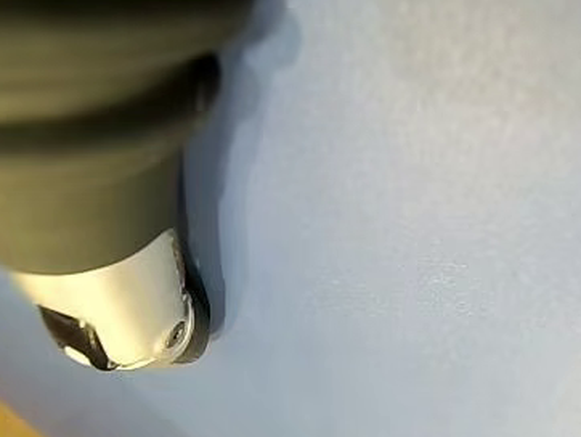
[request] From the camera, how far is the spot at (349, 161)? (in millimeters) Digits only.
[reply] 81
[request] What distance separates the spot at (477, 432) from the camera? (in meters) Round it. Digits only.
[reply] 0.10
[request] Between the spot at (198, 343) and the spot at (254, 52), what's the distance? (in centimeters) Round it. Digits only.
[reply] 8
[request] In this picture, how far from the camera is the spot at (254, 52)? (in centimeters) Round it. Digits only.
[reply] 8
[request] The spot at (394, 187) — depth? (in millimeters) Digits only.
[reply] 80
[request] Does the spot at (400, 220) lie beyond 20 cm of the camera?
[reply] No
